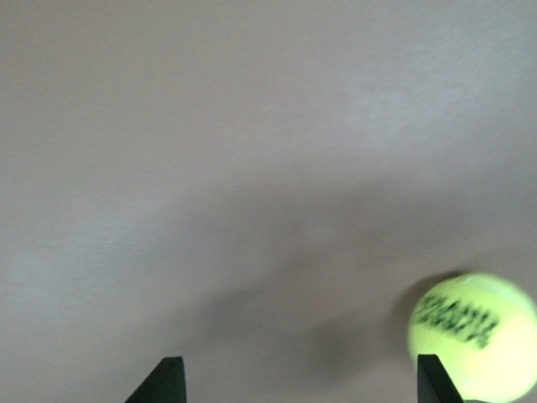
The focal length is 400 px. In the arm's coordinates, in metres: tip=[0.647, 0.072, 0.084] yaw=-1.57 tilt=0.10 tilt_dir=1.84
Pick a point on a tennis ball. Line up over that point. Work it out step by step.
Tennis ball: pixel (478, 337)
Spot straight below the gripper: (321, 295)
Offset right in the picture ≈ 0.080 m
Offset up in the picture ≈ -0.002 m
Picture right, in the arm's axes = (cos(yaw), sin(yaw)) = (cos(-1.57), sin(-1.57)) = (0.001, -1.000)
Picture up, in the arm's axes = (-sin(yaw), cos(yaw)) = (1.000, 0.001)
Move = offset right * picture right + offset up * picture up = 0.080 * (0.001, -1.000) + (-0.002) * (1.000, 0.001) = (-0.002, -0.080) m
Target = tip + move = (0.647, 0.072) + (-0.002, -0.080) = (0.645, -0.008) m
Length of the move = sqrt((-0.002)^2 + (-0.080)^2) = 0.080 m
Lined up to begin with (within 0.02 m)? 0.080 >= 0.02, so no
